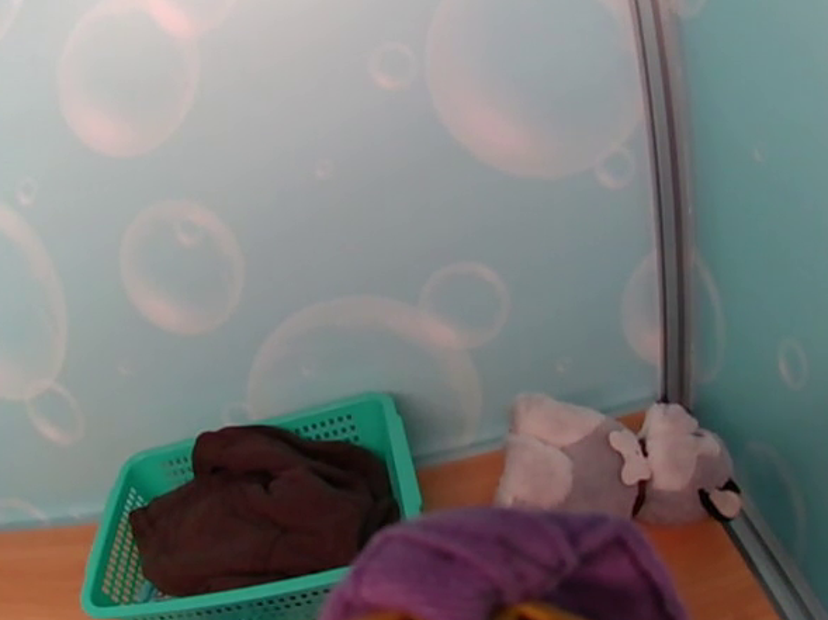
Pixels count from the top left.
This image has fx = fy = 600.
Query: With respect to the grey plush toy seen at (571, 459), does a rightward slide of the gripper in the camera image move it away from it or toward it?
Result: toward it
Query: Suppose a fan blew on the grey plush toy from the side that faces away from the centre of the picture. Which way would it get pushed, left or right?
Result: left
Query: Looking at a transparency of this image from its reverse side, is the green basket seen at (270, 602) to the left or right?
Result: right
